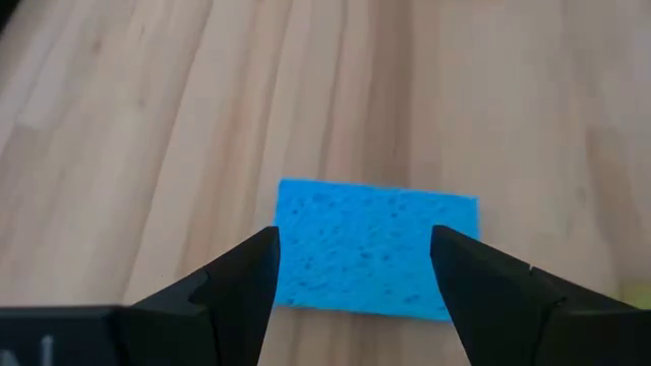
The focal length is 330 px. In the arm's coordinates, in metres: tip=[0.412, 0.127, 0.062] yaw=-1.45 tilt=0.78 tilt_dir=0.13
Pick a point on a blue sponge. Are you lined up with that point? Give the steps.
Blue sponge: pixel (356, 228)
Spot straight below the gripper: (350, 271)
Offset right in the image ≈ 0.003 m
Offset up in the image ≈ 0.021 m
Image right, in the arm's axes = (cos(yaw), sin(yaw)) = (cos(-1.45), sin(-1.45)) = (0.121, -0.993)
Image up, in the arm's axes = (-sin(yaw), cos(yaw)) = (0.993, 0.121)
Move = offset right × image right + offset up × image up = 0.003 × (0.121, -0.993) + 0.021 × (0.993, 0.121) = (0.021, 0.000) m
Goal = tip + move = (0.412, 0.127) + (0.021, 0.000) = (0.433, 0.127) m
Distance to move = √(0.021² + 0.000²) = 0.021 m
Lined up (within 0.02 m)? 0.021 ≥ 0.02, so no
